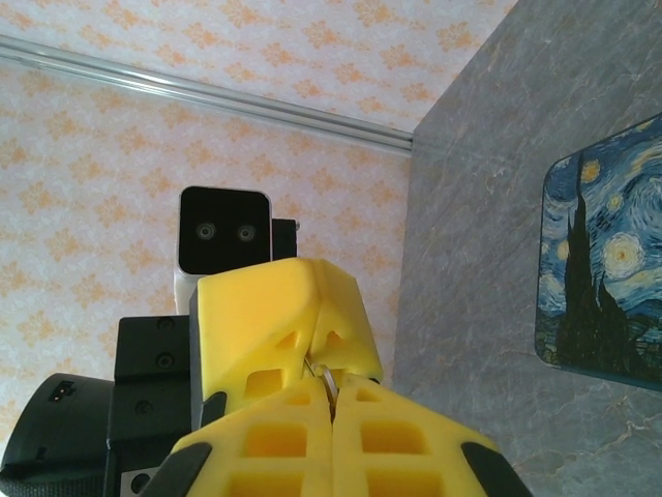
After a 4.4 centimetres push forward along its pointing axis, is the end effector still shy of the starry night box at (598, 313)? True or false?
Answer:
true
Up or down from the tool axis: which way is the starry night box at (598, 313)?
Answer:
down
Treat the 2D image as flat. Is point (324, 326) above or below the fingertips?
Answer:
above
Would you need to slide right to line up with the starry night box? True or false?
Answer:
true
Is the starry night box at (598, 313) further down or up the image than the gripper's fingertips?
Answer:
up
